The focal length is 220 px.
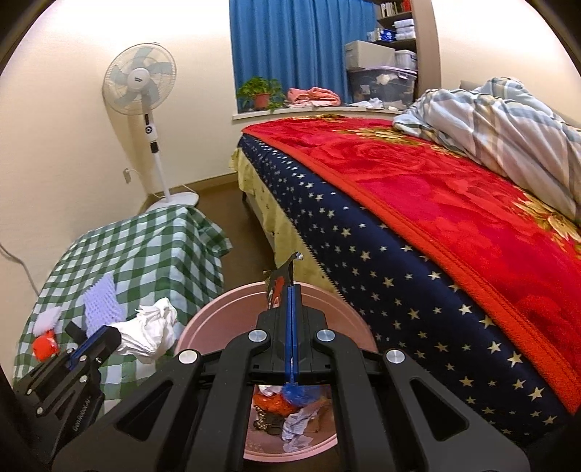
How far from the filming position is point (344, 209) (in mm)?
263

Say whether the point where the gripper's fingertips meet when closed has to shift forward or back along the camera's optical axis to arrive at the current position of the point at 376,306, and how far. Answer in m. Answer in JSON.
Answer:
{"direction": "forward", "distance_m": 0.090}

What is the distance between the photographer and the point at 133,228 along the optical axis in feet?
1.570

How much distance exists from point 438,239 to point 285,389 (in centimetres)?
37.6

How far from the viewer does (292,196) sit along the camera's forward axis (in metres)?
0.386

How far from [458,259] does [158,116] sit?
1638 millimetres

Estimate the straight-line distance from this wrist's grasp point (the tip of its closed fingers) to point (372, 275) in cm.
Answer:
11.8

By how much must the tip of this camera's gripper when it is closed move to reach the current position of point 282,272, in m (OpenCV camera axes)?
(-0.006, -0.014, 0.015)

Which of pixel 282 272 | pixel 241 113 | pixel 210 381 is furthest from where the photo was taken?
pixel 241 113

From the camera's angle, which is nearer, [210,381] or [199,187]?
[210,381]

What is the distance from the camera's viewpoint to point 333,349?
0.070 m

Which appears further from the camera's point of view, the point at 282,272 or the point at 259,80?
the point at 259,80

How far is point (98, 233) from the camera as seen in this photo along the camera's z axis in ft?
1.557

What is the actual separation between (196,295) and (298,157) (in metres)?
0.323

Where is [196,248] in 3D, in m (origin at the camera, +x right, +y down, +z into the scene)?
(-0.209, 0.021, 0.470)

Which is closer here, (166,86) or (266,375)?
(266,375)

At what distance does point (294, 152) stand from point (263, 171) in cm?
13.5

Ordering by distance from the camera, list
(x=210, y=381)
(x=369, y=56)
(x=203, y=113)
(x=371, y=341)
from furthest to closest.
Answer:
(x=369, y=56)
(x=203, y=113)
(x=371, y=341)
(x=210, y=381)

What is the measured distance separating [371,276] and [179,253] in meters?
0.341

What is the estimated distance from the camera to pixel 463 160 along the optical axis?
0.404 metres

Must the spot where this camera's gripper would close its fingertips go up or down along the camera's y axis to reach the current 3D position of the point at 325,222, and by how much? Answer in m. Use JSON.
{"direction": "up", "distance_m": 0.058}

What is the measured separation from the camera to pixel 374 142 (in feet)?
1.439

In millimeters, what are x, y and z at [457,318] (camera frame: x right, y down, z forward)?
(124, 60, 123)

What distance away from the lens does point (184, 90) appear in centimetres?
111.3

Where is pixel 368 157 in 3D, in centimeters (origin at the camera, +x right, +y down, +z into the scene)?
(13.3, -13.9, 34.9)

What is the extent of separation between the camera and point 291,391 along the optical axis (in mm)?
350
